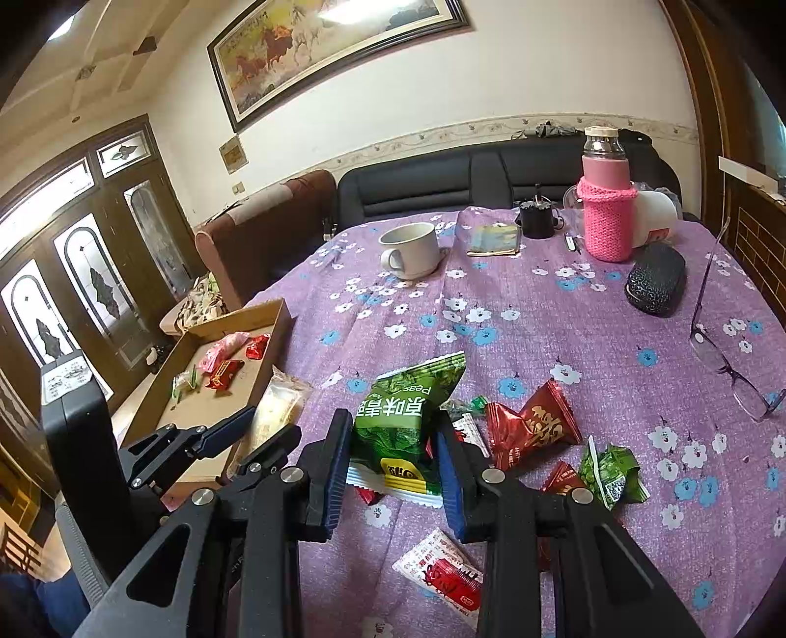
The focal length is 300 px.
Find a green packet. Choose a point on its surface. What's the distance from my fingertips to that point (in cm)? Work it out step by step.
Where the fingertips would meet: at (390, 421), depth ≈ 12.9 cm
Green packet: at (391, 435), depth ≈ 10.2 cm
Ahead = object depth - fingertip depth = 10.2 - 12.9 = -2.7 cm
Right of the fingertips ≈ 0.0 cm
Down from the fingertips ≈ -0.3 cm
Straight-line distance = √(ahead² + right² + down²) = √((-2.7)² + 0.0² + (-0.3)²) = 2.7 cm
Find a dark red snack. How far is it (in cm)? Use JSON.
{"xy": [547, 419], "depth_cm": 17.4}
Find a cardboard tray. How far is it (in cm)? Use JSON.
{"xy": [203, 406], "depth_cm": 32.8}
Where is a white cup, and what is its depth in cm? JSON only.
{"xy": [413, 255], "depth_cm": 41.0}
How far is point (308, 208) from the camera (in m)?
1.647
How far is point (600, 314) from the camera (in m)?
0.260
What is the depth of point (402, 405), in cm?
10.7
